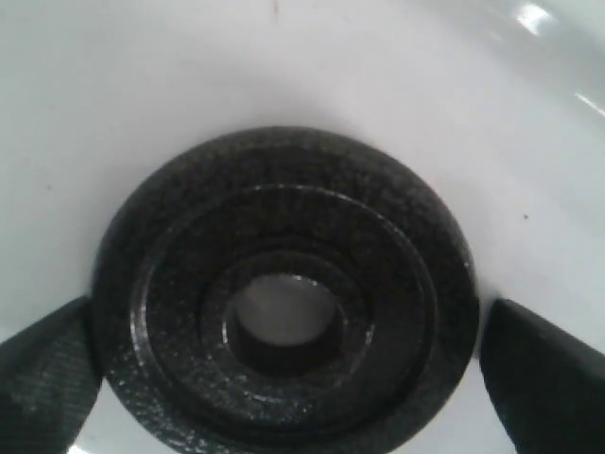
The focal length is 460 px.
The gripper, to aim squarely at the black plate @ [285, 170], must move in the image up.
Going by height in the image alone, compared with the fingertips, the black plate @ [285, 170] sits higher.
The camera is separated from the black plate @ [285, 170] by 9.3 cm.
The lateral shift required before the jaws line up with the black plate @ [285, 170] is 0.3 cm left.
